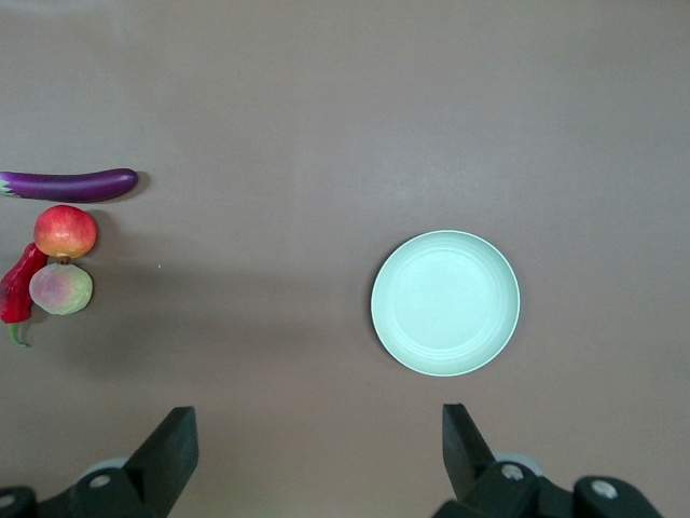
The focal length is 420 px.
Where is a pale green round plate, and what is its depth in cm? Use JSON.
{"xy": [446, 291], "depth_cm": 64.3}
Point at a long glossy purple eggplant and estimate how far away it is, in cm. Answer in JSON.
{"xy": [90, 188], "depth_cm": 61.7}
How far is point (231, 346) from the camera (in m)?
0.67
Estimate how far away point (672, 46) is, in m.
0.61
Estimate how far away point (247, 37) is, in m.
0.62
